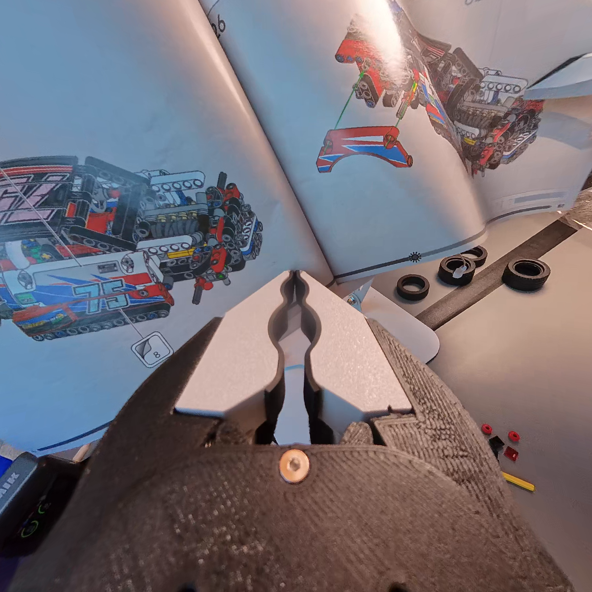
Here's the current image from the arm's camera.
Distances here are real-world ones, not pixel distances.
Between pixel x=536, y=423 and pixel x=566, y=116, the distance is 0.246 metres.
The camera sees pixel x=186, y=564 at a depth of 0.039 metres.
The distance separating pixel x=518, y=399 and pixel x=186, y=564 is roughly 0.317 metres.
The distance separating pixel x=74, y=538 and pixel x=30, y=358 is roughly 0.125 metres.
